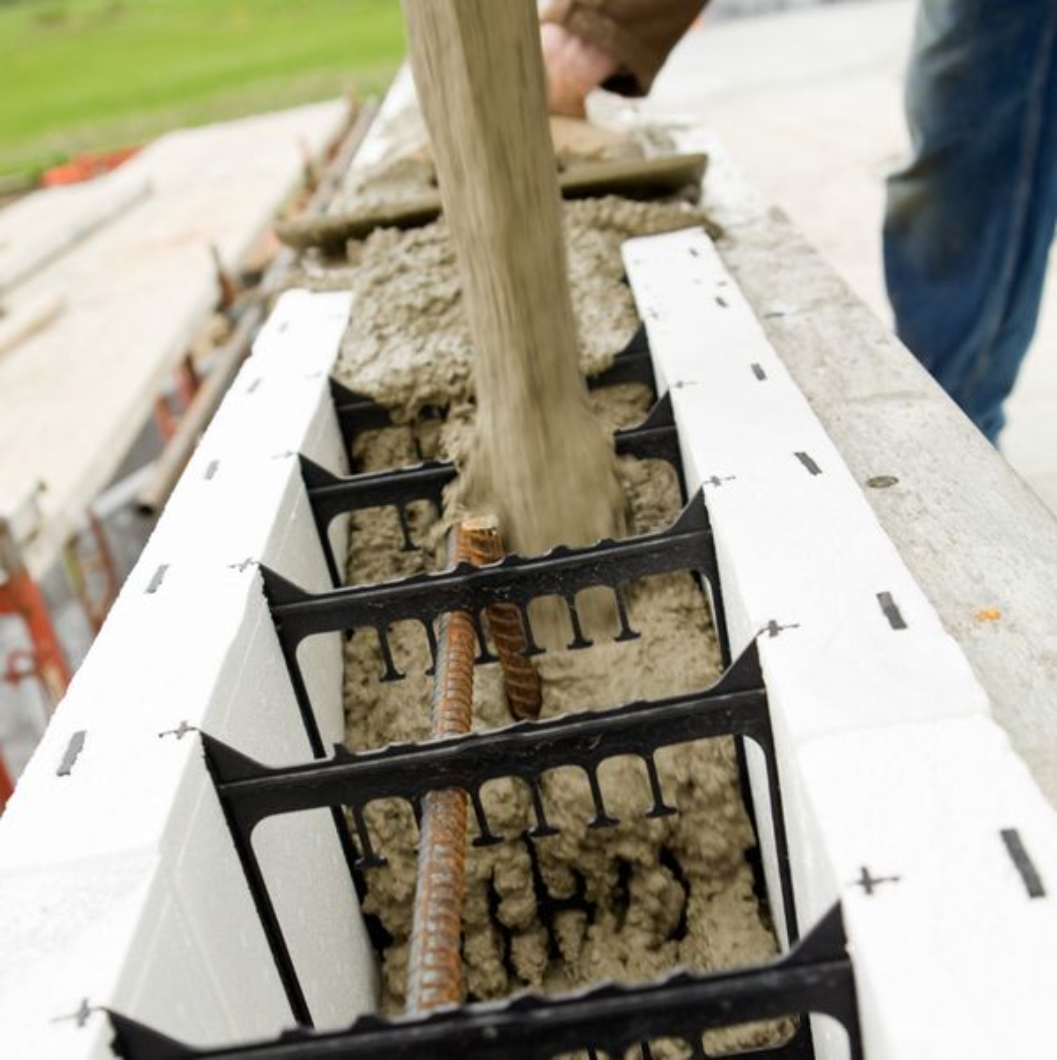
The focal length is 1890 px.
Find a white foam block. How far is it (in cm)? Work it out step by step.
Position in the image: (788, 515)
Edges: (650, 240), (894, 722)
Apparent span = √((894 - 650)² + (722 - 240)²) = 540 px
True span ≈ 27.0 cm
Depth = focal length × true span / apparent span = 1890 × 27.0 / 540 = 94.5 cm
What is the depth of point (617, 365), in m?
1.25
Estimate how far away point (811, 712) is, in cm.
82.3
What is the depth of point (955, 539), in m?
0.98
